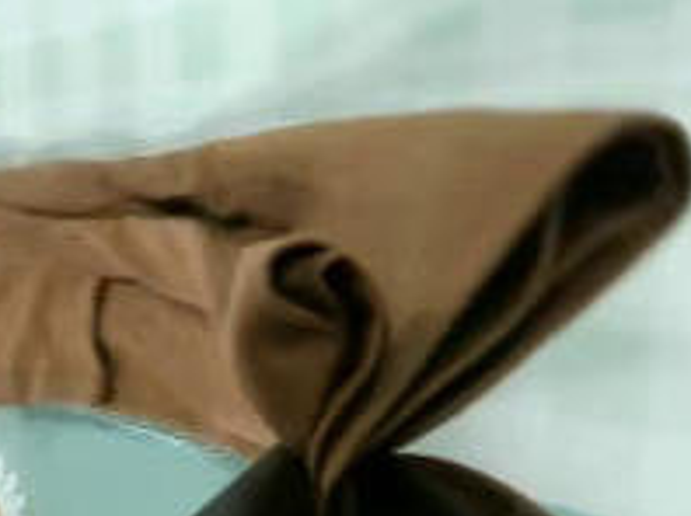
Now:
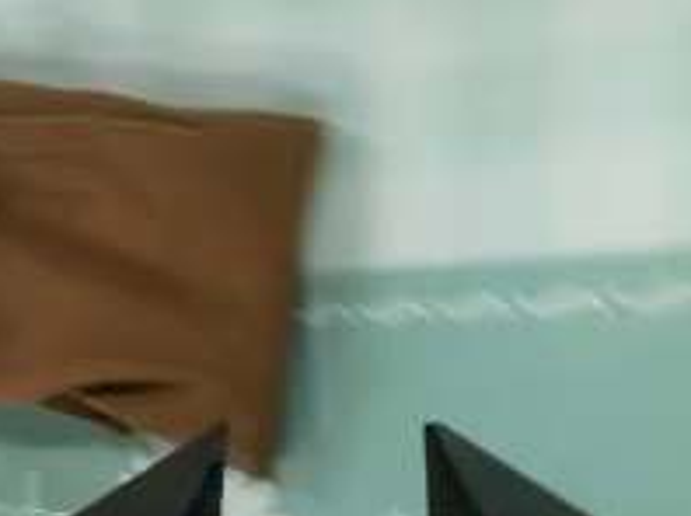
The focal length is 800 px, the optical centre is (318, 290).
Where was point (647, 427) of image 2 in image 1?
out of view
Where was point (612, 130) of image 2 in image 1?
[654, 391]
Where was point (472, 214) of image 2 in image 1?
[517, 431]
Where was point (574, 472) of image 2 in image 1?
out of view
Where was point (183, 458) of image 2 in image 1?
on the gripper
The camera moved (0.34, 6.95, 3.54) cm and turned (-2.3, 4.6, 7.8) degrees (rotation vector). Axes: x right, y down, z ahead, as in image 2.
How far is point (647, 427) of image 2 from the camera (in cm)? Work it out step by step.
Match in image 1: out of view, so can't triangulate
Estimated depth ≈ 30.3 cm
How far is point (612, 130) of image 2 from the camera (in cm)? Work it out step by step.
Match in image 1: (654, 391)
Lens distortion: small
Without the rotation = (654, 391) rotated by (2.3, -4.6, -7.8) degrees = (588, 315)
Parallax in y = 315 − 130 = 185 px
Pixels from centre = 315 − 290 = 25 px
Depth = (focal length × move down − pixels from centre × move ahead) / parallax = (800 × 6.95 − 25 × 3.54) / 185 = (5560 − 88.5) / 185 = 5471.5 / 185 = 29.6 cm
